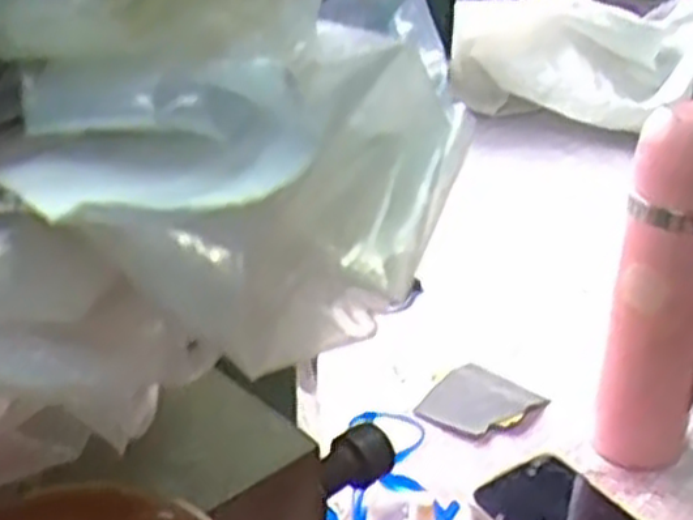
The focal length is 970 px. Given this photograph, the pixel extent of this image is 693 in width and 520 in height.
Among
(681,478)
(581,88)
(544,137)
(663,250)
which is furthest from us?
(544,137)

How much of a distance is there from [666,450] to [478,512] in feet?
0.499

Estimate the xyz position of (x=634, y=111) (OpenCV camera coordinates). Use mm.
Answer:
(309, -159, 1030)

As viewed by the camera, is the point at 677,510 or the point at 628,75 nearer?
the point at 677,510

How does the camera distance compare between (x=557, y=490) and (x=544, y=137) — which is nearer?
(x=557, y=490)

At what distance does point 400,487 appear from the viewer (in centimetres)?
60.3

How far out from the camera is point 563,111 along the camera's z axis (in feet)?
3.748

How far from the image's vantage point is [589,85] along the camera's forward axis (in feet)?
3.432

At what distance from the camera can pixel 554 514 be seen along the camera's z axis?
1.916ft

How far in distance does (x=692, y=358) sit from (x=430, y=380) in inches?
7.36

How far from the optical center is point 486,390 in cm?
71.0

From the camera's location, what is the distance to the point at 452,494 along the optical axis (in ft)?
1.967

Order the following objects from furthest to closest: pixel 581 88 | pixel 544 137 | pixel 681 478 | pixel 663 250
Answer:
pixel 544 137 > pixel 581 88 > pixel 681 478 > pixel 663 250

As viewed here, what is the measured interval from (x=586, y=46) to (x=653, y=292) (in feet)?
1.879

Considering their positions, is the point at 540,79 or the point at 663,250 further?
the point at 540,79

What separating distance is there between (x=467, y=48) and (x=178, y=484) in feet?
3.551

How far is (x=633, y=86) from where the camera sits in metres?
1.289

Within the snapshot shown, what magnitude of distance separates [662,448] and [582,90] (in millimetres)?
526

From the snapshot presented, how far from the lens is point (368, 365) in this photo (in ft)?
2.279

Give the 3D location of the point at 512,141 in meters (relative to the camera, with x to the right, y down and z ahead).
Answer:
(0.213, -0.152, 1.238)

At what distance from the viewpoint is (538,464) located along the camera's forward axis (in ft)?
2.047

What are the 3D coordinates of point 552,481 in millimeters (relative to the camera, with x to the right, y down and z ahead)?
(131, 140, 611)

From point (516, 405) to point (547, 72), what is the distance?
520mm
